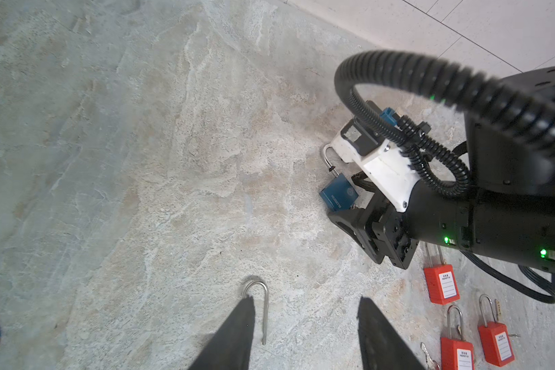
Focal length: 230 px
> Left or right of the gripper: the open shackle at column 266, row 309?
left
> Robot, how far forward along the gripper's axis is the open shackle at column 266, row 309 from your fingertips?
9.9 centimeters
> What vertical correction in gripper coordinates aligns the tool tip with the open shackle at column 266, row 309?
down 13.8 centimeters
